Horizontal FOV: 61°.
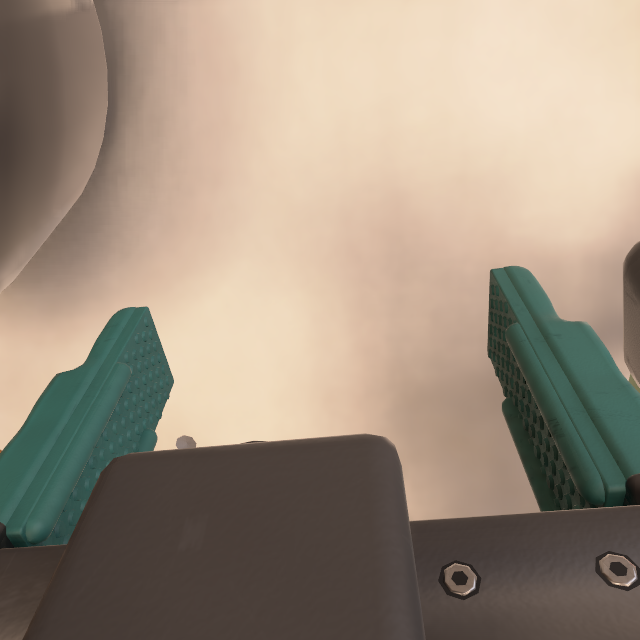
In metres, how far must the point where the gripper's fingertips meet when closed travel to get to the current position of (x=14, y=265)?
0.147

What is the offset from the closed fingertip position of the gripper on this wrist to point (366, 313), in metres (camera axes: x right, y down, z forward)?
(0.028, -0.006, 0.173)

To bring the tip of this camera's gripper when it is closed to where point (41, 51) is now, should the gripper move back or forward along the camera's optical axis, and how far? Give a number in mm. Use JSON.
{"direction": "forward", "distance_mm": 35}

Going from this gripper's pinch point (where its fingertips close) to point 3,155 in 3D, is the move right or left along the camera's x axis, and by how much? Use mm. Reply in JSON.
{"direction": "left", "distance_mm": 103}

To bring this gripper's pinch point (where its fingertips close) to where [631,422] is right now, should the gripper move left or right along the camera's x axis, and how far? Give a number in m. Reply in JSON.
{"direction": "right", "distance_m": 0.053}

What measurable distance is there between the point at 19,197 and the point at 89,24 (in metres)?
0.105

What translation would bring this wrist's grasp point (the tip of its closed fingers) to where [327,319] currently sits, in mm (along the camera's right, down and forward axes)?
(4, -3, 179)

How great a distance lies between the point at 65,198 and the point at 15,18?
8.8 cm

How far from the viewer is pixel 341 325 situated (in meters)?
0.337

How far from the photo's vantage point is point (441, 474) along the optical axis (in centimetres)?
37.2

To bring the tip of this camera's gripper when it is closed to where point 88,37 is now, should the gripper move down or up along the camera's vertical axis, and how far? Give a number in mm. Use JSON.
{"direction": "up", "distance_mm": 130}

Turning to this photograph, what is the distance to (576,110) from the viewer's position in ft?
0.881

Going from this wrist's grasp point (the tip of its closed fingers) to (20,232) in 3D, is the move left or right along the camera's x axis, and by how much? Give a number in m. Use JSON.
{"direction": "left", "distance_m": 0.116}

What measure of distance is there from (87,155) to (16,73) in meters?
0.089

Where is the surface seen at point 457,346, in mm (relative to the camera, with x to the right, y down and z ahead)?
(83, 16, 331)

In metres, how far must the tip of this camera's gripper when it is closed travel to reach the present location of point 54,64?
0.146

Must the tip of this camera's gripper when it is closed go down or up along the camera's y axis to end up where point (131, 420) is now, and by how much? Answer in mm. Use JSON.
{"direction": "down", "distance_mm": 23}

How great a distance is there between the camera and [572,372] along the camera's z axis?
106mm

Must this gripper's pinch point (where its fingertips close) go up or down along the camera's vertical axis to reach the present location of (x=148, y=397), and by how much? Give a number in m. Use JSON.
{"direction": "down", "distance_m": 0.019}

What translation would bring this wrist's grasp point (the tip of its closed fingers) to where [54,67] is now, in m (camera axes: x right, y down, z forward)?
(-0.099, -0.097, 0.045)
